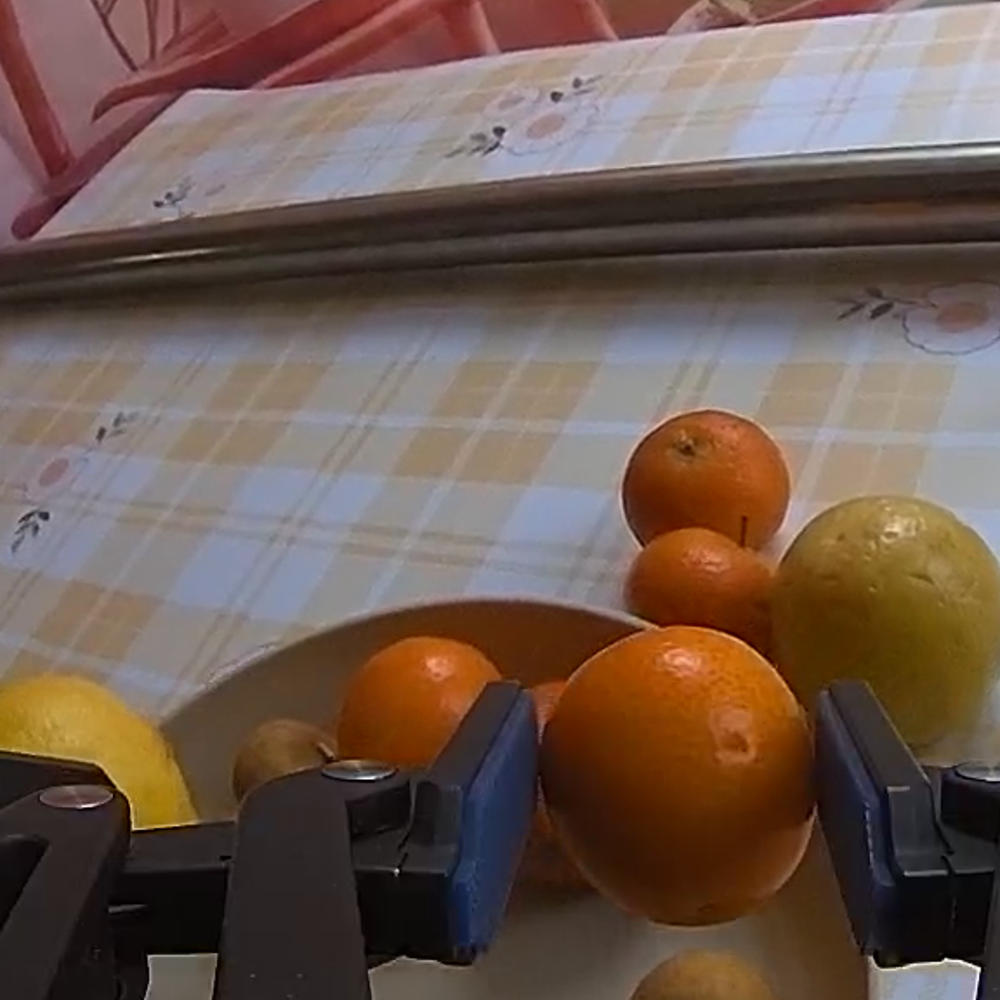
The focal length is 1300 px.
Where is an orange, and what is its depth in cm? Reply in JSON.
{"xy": [679, 773], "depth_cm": 13.5}
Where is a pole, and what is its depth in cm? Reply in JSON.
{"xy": [999, 223], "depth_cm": 34.1}
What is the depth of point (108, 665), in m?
0.348
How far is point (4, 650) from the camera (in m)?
0.372
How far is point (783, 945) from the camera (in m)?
0.214
